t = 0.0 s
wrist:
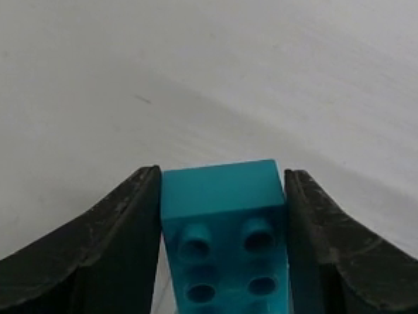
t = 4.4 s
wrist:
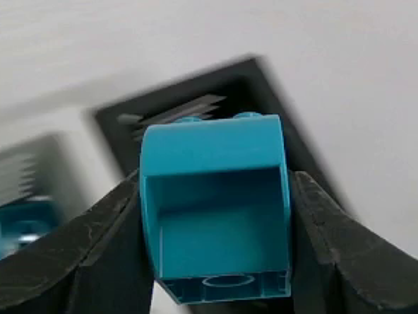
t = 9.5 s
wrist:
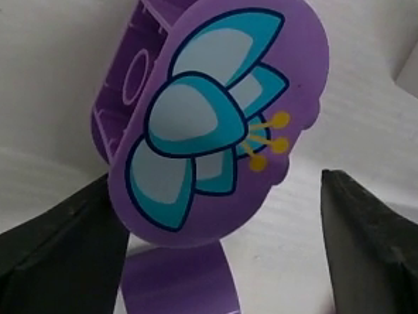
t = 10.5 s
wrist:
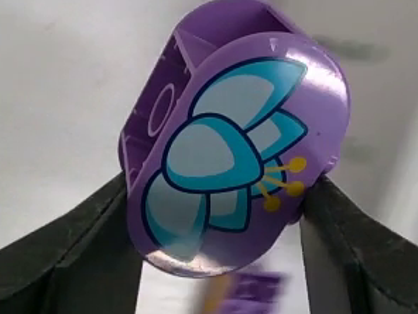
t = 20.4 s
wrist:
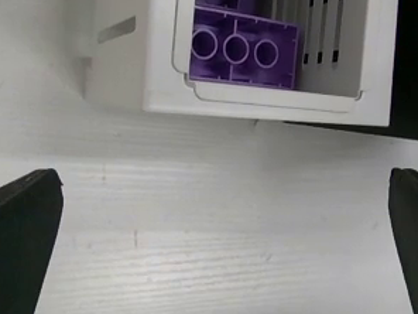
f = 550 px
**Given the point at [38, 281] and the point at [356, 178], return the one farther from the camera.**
The point at [356, 178]

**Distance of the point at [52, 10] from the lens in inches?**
About 11.7 inches

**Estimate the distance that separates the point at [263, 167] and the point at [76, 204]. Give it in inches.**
About 4.6 inches

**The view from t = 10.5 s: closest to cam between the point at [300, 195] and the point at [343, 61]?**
The point at [300, 195]

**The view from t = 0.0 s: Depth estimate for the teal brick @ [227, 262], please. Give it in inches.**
About 5.8 inches

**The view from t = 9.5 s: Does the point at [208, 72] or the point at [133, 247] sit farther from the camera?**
The point at [133, 247]

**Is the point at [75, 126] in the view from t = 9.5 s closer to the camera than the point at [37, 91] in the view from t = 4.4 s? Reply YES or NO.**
YES

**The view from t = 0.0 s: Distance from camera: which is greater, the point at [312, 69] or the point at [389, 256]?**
The point at [312, 69]

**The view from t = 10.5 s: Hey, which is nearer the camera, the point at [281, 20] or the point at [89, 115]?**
The point at [281, 20]

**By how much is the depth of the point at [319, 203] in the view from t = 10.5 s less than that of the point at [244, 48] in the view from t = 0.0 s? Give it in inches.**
10.3 inches

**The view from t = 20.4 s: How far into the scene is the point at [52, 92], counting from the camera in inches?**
About 11.9 inches

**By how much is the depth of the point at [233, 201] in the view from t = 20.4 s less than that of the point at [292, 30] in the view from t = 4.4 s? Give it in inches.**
5.6 inches

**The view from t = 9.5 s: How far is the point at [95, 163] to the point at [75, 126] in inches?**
About 0.5 inches

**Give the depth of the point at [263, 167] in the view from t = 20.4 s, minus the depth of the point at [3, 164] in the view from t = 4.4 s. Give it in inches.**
3.5 inches

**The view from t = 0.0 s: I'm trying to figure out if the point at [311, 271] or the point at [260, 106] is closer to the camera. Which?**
The point at [311, 271]

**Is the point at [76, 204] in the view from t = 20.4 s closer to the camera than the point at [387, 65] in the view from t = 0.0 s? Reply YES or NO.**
YES

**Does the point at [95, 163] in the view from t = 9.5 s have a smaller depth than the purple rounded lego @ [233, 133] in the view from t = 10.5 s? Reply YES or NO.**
NO

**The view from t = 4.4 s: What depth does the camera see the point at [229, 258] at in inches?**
About 4.8 inches

